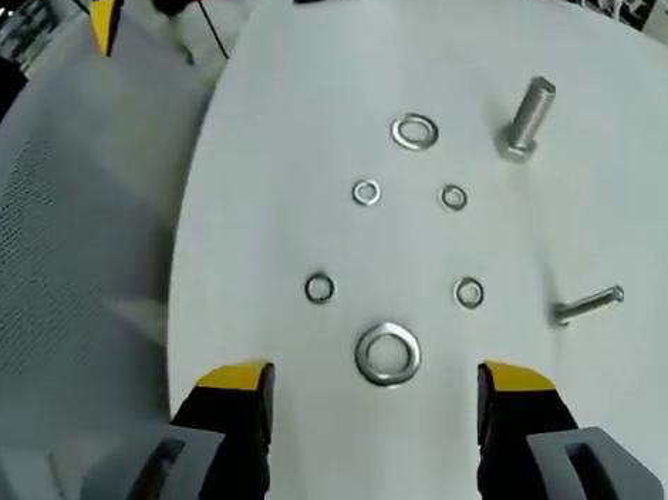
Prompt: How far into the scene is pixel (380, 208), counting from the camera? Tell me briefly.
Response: Maybe 18.5 centimeters.

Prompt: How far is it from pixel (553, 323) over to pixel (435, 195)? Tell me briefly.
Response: Estimated: 11.2 centimeters.

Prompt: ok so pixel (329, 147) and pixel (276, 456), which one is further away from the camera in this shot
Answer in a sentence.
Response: My answer is pixel (329, 147).

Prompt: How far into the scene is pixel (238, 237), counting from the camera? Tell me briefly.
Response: Approximately 19.1 centimeters.

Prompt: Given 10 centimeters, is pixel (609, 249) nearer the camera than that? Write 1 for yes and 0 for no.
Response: 0

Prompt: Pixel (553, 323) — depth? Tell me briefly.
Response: Estimated at 14.2 centimeters.

